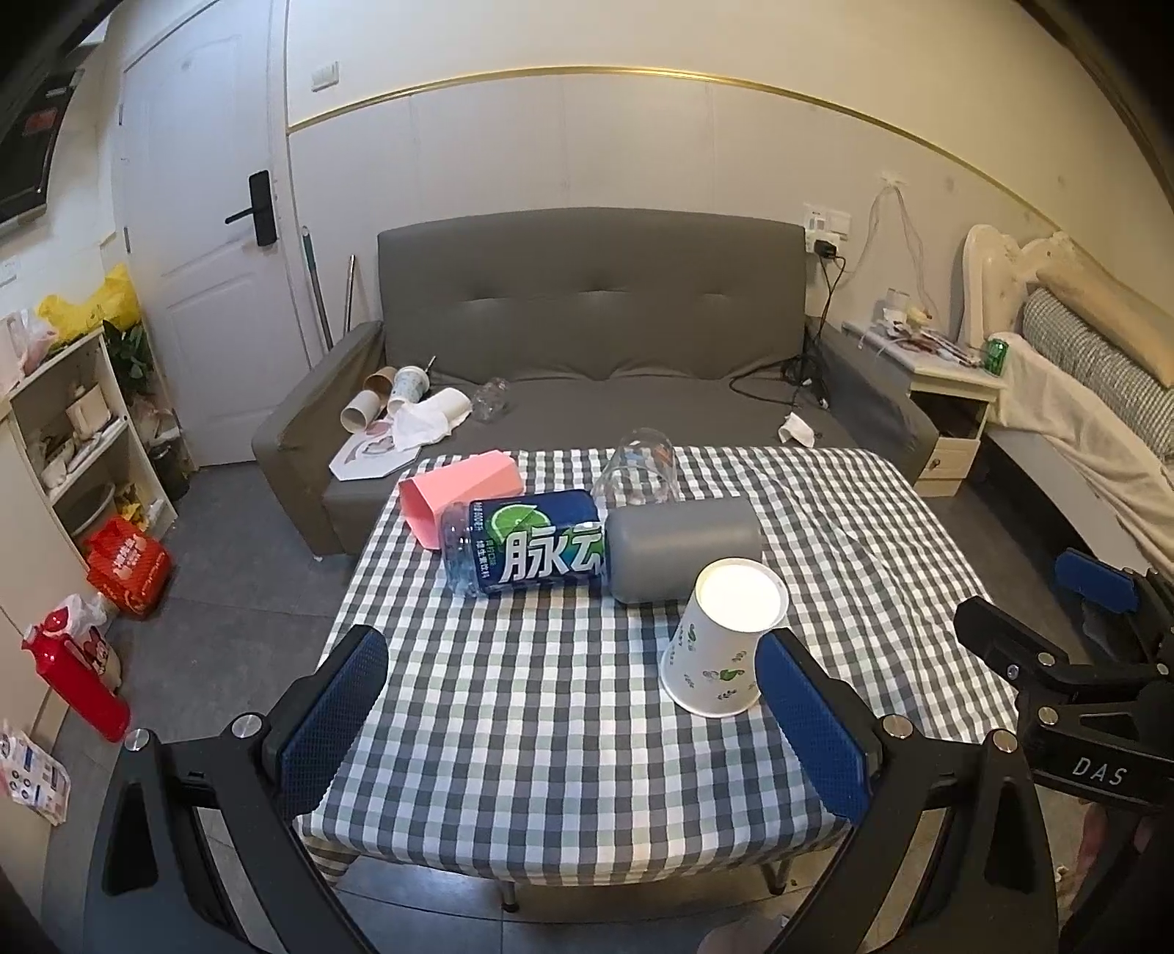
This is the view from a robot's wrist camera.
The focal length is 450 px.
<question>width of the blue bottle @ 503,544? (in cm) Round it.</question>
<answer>Measured across, the blue bottle @ 503,544 comes to 6 cm.</answer>
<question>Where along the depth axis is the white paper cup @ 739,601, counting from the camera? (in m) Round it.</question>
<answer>Along the camera's viewing axis, the white paper cup @ 739,601 is 0.23 m out.</answer>
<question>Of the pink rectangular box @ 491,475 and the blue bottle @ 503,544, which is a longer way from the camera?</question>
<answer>Checking the pink rectangular box @ 491,475 against the blue bottle @ 503,544, the farther from the camera turns out to be the pink rectangular box.</answer>
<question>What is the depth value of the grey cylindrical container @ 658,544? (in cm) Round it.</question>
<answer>From the viewpoint of this photo, the grey cylindrical container @ 658,544 is 29 cm away.</answer>
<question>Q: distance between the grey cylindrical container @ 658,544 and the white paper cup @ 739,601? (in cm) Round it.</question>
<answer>The estimated distance from the white paper cup @ 739,601 to the grey cylindrical container @ 658,544 is 8 cm.</answer>
